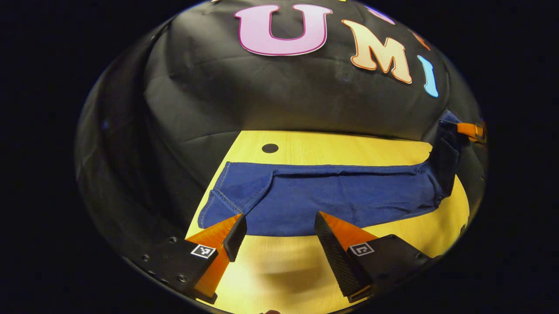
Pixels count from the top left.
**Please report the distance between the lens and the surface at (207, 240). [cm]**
8 cm

